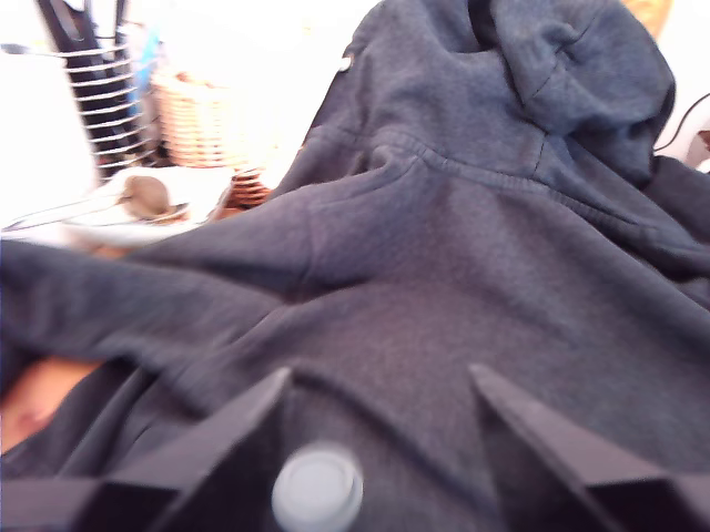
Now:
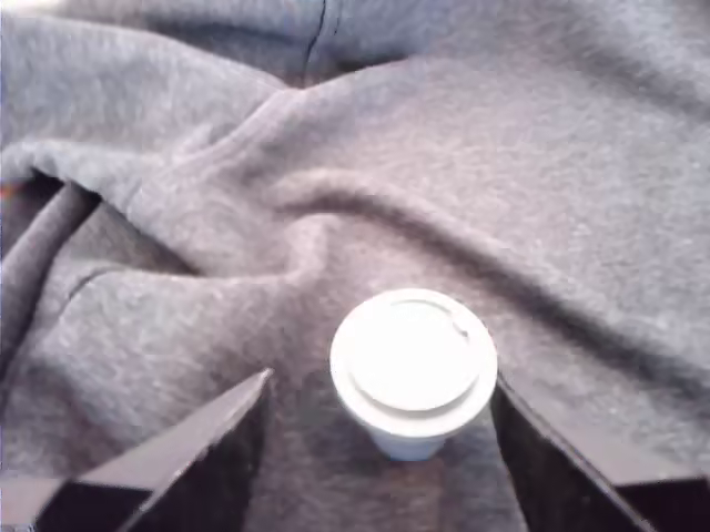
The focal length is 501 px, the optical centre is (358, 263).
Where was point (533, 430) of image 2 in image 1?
on the gripper
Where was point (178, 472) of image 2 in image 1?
on the gripper
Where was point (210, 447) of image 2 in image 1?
on the gripper
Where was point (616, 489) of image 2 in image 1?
on the gripper
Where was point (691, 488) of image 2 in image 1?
on the gripper
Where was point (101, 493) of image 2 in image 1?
on the gripper
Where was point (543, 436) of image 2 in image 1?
on the gripper
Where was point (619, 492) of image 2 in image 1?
on the gripper
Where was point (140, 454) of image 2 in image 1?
on the gripper
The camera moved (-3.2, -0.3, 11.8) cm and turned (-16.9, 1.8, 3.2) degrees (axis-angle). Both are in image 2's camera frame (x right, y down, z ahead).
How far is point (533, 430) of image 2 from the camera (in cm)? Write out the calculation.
Match in image 1: it moves with the camera, so can't triangulate
Depth by eye ≈ 10.4 cm
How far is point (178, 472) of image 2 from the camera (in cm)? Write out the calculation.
Match in image 1: it moves with the camera, so can't triangulate
Depth by eye ≈ 8.3 cm
